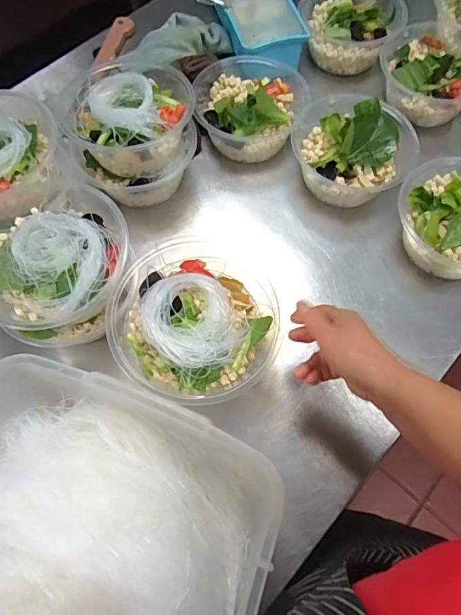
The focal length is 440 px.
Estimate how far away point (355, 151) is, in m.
0.579
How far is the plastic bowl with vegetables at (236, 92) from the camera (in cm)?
66.7
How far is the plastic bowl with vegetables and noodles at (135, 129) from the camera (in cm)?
57.6
